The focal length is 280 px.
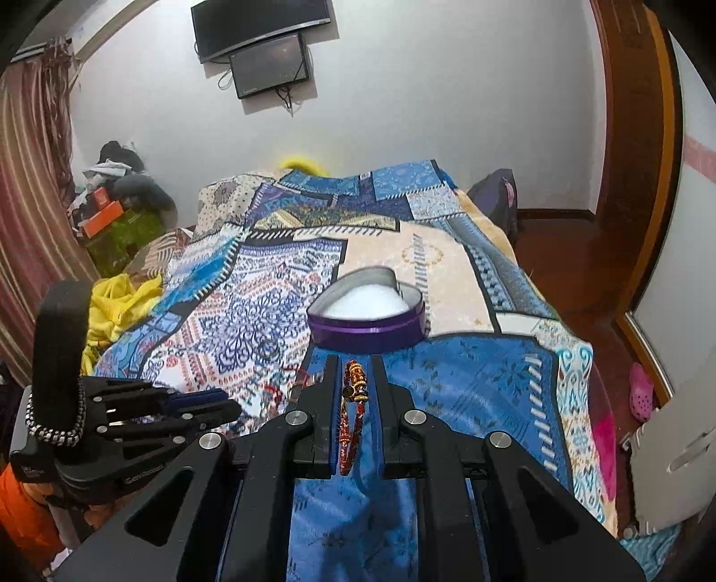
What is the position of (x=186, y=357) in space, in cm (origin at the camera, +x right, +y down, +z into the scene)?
(-15.9, 6.0, 23.3)

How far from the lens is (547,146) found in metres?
1.194

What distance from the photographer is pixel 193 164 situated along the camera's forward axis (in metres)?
1.375

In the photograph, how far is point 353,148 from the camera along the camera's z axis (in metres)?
1.343

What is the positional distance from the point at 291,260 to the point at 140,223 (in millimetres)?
1621

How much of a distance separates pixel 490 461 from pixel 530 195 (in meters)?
1.913

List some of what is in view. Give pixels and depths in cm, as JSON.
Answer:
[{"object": "yellow cloth", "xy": [114, 307], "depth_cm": 52.3}]

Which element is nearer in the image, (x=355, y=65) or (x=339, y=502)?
(x=339, y=502)

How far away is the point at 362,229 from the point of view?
0.405 meters

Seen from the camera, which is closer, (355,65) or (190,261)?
(190,261)

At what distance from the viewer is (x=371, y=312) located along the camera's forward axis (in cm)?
24.4

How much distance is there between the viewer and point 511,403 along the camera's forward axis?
151 millimetres

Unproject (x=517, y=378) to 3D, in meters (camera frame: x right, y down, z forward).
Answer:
(0.117, 0.057, 0.160)

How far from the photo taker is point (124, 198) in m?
1.179

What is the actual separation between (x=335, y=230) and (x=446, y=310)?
0.221 metres

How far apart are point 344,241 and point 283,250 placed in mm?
91

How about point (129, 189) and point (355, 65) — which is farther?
point (129, 189)

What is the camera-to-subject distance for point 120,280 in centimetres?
59.9
